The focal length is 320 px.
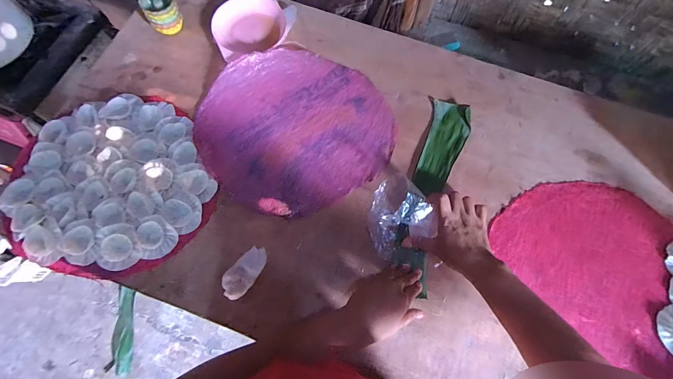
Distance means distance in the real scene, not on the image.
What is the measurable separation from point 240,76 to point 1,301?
61.73 inches

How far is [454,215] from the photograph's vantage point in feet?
1.639

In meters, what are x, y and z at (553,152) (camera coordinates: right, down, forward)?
(0.400, -0.069, 0.587)

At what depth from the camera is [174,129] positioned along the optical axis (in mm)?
573

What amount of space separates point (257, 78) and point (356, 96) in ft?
0.645

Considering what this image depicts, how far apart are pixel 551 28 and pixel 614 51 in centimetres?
14.6

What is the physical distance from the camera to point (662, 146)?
0.610 metres

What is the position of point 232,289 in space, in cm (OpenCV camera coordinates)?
(-15.8, 15.2, 48.5)

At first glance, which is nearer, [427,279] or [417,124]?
[427,279]

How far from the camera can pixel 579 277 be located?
1.724 feet

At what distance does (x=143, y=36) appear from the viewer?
645 millimetres

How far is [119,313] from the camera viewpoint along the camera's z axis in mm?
1358

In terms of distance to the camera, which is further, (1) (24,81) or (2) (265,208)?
(1) (24,81)

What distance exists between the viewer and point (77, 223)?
0.516 meters

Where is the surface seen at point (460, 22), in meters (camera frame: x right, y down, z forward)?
(0.309, -0.416, 0.793)

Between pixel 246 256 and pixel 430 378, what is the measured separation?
333 millimetres

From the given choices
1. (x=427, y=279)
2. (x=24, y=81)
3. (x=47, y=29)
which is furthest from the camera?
(x=47, y=29)

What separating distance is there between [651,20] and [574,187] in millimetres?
385

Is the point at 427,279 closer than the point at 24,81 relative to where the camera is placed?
Yes

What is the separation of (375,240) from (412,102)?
0.922 feet

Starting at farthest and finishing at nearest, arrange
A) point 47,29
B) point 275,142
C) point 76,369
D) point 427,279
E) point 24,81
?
point 76,369
point 47,29
point 24,81
point 275,142
point 427,279

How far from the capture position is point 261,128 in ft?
1.968

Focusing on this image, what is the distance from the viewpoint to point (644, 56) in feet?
2.280
